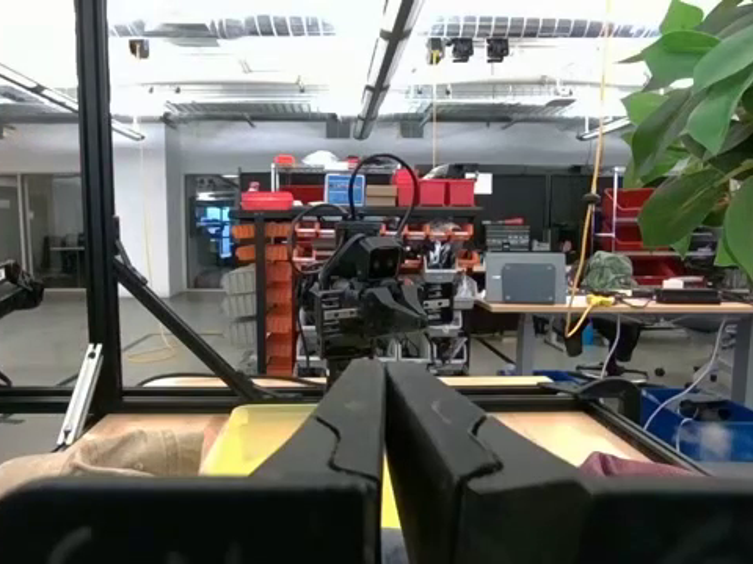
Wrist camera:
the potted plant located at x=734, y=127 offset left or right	187 millimeters right
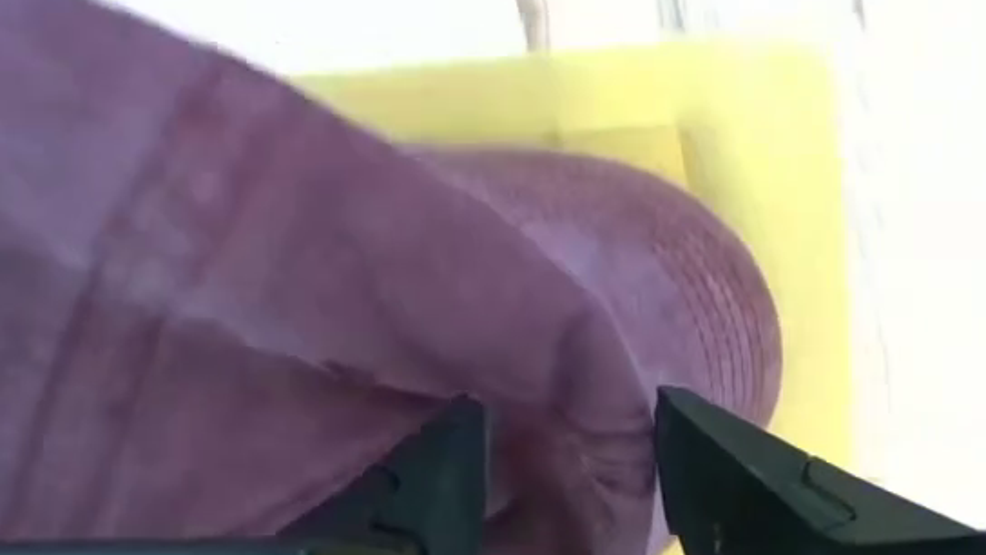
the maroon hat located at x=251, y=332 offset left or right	66 millimeters left
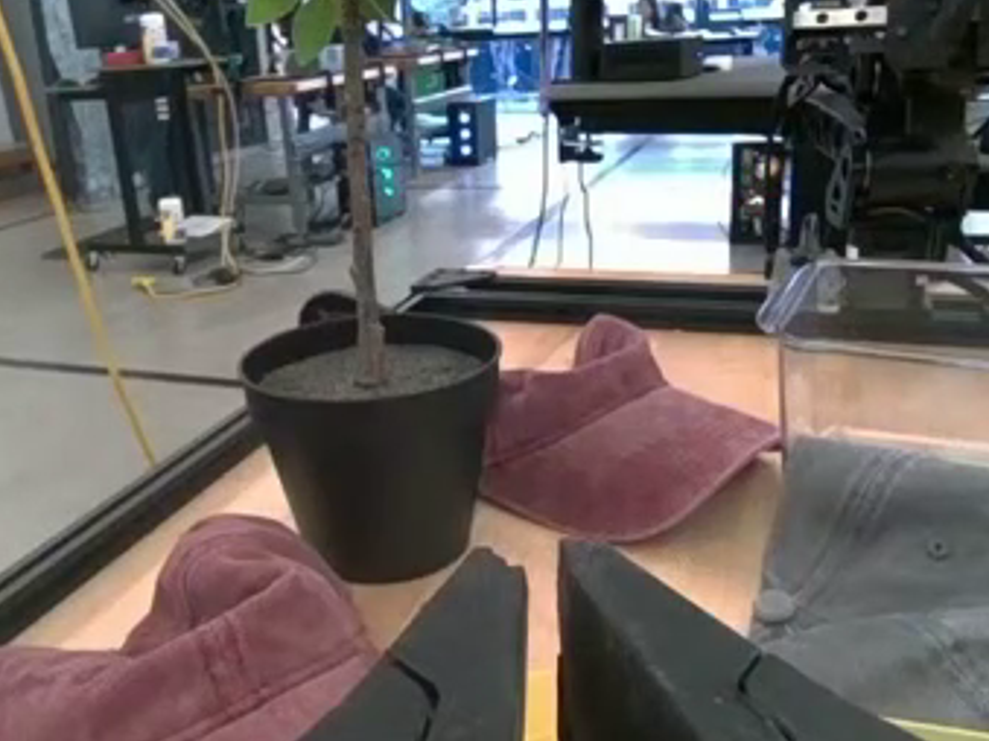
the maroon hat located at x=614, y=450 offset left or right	73 millimeters right
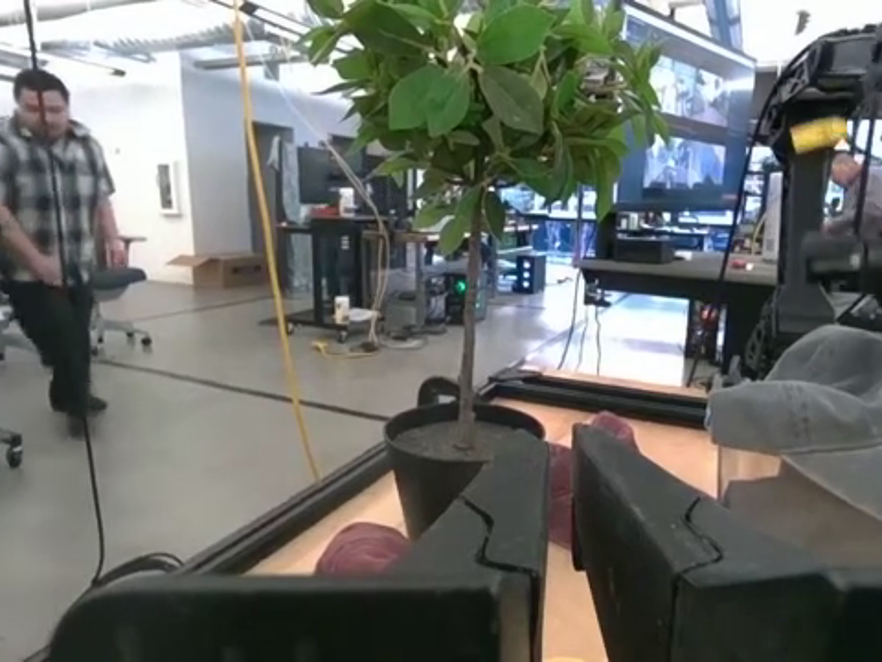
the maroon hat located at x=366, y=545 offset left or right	92 millimeters left
